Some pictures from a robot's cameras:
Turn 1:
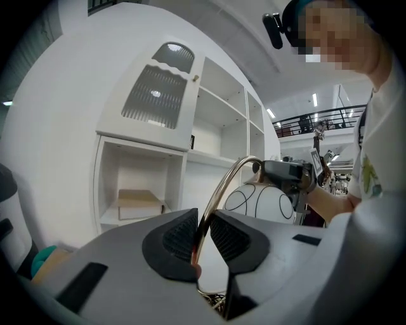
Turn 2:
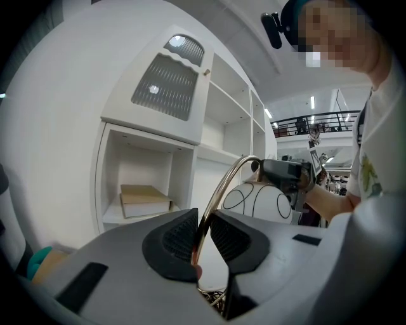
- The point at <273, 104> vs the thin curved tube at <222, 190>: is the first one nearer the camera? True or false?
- False
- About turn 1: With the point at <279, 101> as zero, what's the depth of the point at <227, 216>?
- My estimate is -3.467 metres.
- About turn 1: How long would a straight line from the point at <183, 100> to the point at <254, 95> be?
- About 1.672 metres, straight-line.
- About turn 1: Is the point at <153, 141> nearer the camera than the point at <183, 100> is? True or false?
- True
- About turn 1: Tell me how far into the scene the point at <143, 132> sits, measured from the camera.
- Approximately 0.251 metres.
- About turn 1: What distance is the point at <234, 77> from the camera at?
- Estimated at 0.558 metres.
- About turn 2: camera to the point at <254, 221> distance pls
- I'd say 0.071 metres.
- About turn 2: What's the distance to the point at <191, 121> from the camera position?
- About 0.302 metres from the camera.
